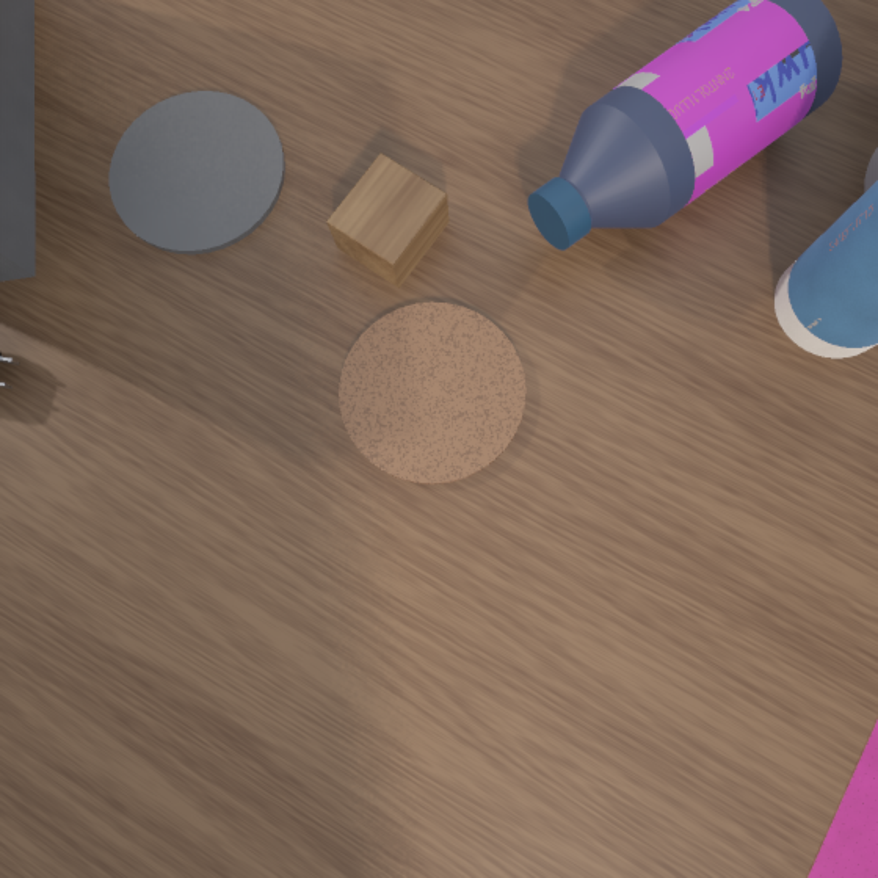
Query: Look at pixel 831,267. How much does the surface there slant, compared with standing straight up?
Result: 0 degrees.
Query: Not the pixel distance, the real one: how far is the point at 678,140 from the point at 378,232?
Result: 13.7 centimeters.
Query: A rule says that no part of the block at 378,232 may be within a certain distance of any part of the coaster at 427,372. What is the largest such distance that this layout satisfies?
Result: 1.2 centimeters.
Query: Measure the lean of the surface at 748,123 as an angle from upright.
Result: 39 degrees.
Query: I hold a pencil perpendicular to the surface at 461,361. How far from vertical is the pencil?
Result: 0 degrees.
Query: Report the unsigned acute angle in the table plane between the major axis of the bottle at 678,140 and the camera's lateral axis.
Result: 37 degrees.
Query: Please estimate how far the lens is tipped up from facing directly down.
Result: 12 degrees.
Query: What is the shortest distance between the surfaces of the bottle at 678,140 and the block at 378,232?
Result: 3.9 centimeters.
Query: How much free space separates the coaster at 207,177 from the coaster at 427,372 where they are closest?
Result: 8.4 centimeters.
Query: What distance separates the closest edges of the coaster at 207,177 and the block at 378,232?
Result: 4.2 centimeters.
